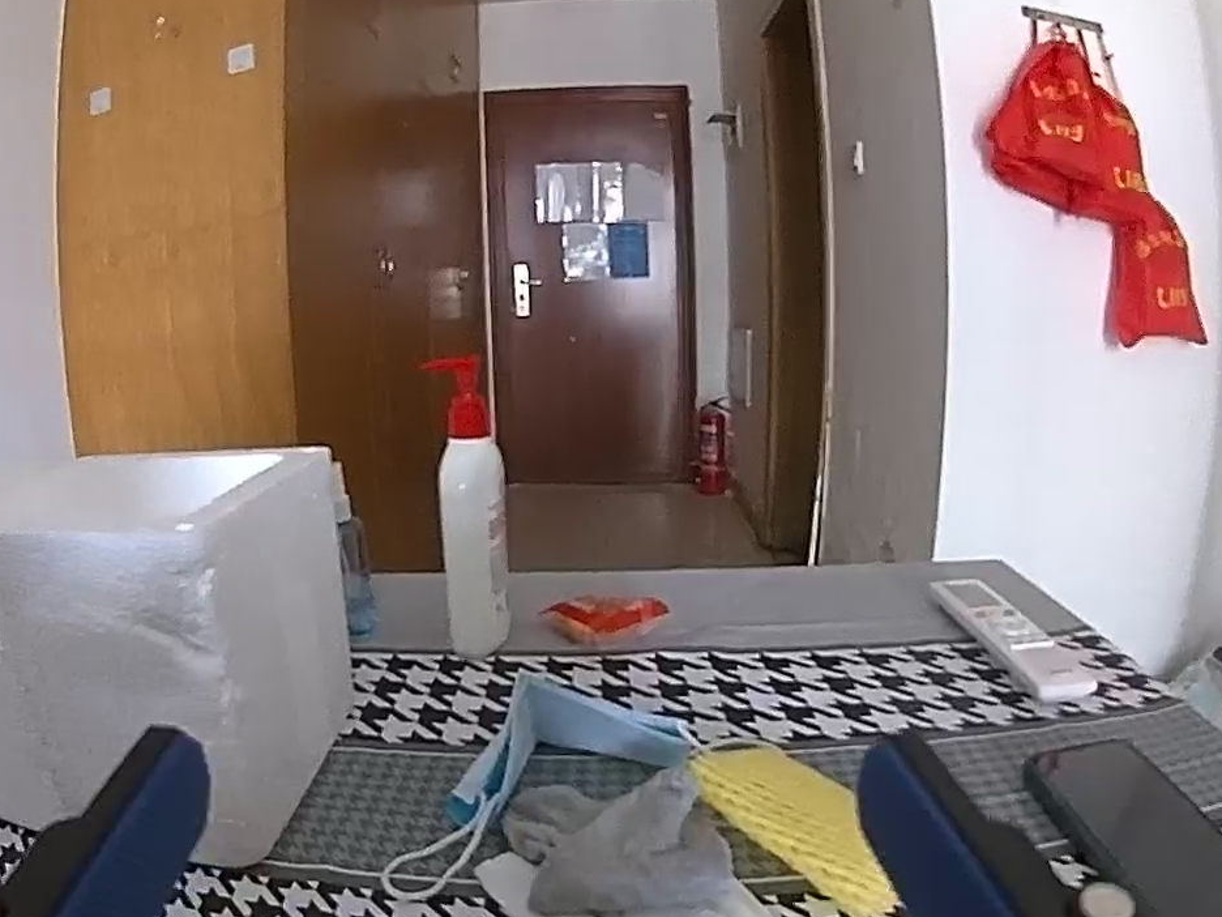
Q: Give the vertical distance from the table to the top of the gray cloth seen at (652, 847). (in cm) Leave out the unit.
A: 3.4
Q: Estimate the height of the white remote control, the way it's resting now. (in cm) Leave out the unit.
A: 1.9
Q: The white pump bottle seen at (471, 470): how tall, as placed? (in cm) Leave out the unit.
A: 17.8
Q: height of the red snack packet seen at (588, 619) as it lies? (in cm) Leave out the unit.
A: 2.3
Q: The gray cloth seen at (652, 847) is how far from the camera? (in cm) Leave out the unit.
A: 30.0
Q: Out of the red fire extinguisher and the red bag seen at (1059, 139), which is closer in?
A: red bag
